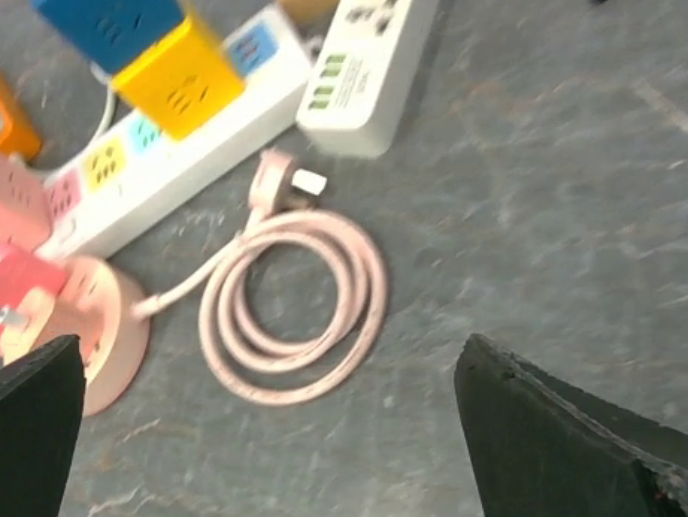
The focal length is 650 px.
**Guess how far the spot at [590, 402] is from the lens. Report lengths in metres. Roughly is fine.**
About 0.11 m

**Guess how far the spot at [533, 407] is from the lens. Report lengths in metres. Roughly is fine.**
About 0.11 m

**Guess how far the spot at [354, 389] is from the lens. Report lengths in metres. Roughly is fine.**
About 0.33 m

